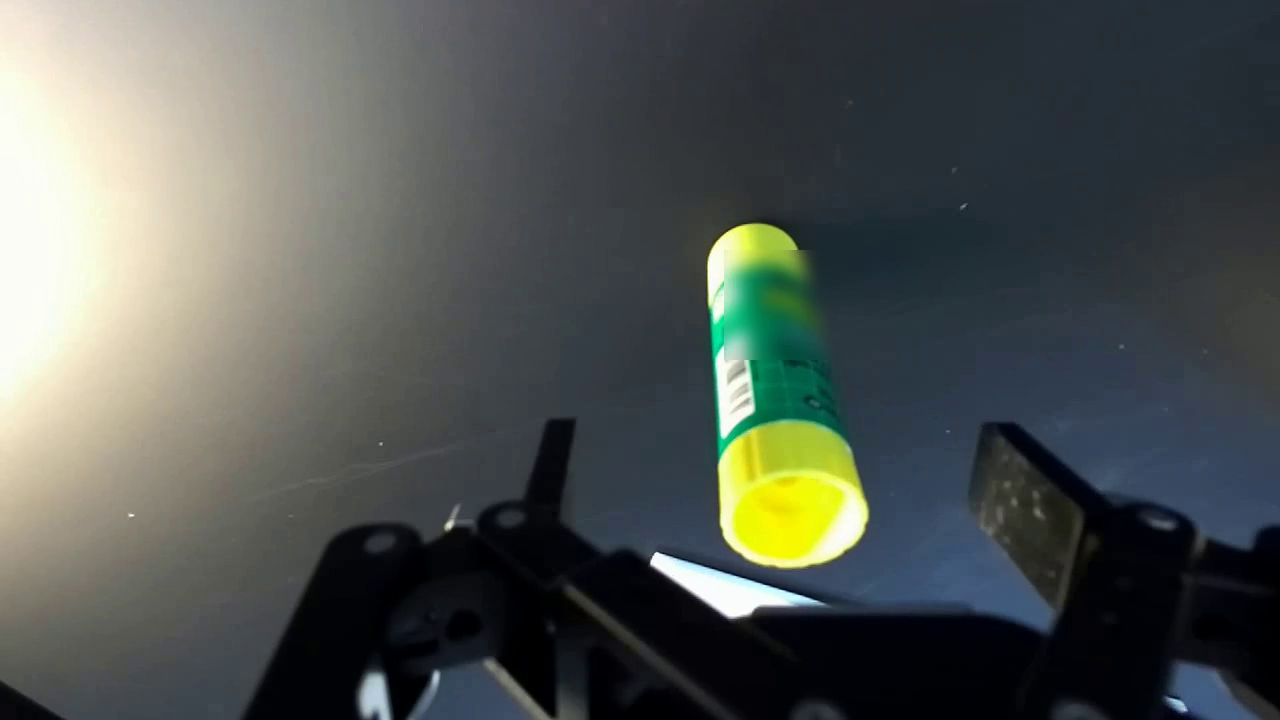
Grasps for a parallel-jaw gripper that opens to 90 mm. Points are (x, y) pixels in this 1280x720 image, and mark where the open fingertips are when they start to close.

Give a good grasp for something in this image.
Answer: [[673, 440], [891, 413]]

